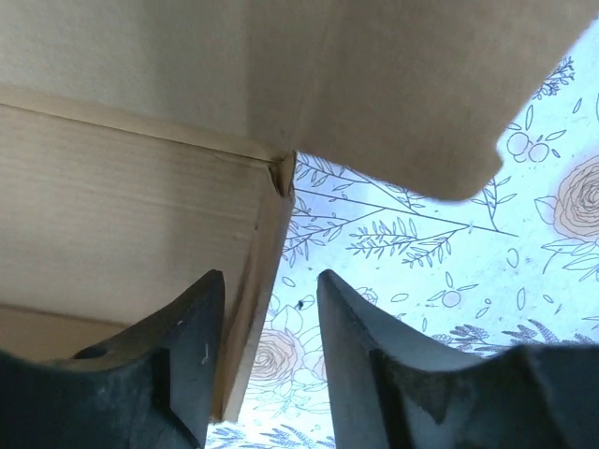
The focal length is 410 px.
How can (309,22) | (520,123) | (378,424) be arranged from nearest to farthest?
(378,424), (309,22), (520,123)

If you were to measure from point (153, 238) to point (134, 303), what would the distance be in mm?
35

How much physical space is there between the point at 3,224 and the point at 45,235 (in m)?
0.02

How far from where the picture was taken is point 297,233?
0.595ft

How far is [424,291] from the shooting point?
199 mm

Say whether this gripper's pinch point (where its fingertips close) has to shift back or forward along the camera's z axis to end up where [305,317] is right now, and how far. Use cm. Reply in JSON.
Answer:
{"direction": "forward", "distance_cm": 5.1}

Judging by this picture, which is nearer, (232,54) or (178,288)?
(232,54)

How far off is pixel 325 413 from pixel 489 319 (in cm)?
10.1

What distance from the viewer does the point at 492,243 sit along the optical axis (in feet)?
0.63

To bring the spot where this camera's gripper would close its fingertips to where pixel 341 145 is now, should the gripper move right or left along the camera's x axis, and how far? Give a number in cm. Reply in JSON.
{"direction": "right", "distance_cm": 2.7}

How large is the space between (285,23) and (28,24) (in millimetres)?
87

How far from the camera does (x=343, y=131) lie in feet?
0.52

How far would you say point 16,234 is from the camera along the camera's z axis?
0.16m

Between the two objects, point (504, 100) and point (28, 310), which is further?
point (28, 310)

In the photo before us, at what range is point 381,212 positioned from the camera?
7.11 inches

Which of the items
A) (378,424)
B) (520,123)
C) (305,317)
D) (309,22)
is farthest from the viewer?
(305,317)

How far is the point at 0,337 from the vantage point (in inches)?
6.30

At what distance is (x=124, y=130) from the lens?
5.90 inches

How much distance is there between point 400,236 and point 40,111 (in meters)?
0.15

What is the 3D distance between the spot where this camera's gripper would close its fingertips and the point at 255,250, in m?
0.03

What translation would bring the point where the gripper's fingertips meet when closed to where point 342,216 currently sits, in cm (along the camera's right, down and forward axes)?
(2.9, -2.3, 3.1)

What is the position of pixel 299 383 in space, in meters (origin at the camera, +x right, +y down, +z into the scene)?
(0.000, 0.085, 0.216)

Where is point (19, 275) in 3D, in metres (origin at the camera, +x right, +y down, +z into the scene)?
(-0.123, 0.022, 0.168)

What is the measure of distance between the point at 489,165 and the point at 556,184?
37 millimetres

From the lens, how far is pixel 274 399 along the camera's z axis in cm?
22.0

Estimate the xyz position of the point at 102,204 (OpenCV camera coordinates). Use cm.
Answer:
(-8.1, -0.8, 16.0)

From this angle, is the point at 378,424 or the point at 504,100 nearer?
the point at 378,424
